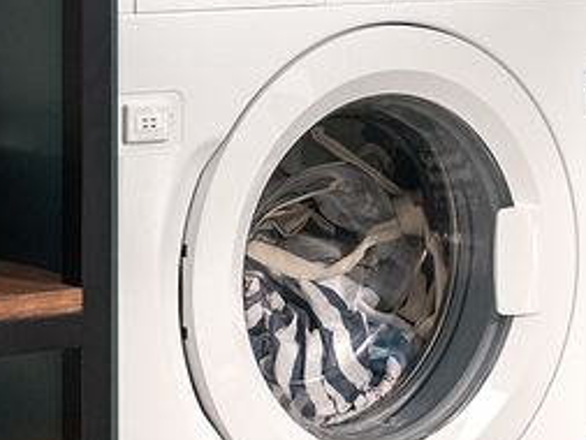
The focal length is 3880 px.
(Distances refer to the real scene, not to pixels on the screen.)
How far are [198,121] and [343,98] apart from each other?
21 centimetres

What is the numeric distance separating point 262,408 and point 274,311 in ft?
0.61

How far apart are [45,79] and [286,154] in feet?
1.19

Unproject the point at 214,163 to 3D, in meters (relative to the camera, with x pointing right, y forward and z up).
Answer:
(-0.08, 3.78, 0.06)

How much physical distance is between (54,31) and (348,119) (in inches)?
18.4

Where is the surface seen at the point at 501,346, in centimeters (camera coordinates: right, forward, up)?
(22, 414, -13)

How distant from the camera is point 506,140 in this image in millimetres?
4065

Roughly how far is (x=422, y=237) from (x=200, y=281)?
435mm

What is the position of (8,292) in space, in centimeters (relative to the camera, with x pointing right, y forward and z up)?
(-26, 360, -7)

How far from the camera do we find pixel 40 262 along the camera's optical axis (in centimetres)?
379

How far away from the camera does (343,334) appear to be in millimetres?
4110

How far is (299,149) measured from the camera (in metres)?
4.01

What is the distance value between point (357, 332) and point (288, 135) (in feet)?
1.10

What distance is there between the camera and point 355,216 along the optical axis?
4098 mm

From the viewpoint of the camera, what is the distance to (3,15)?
12.4 feet

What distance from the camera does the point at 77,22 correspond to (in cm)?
359

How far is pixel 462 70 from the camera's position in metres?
4.00

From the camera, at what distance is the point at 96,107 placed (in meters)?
3.61
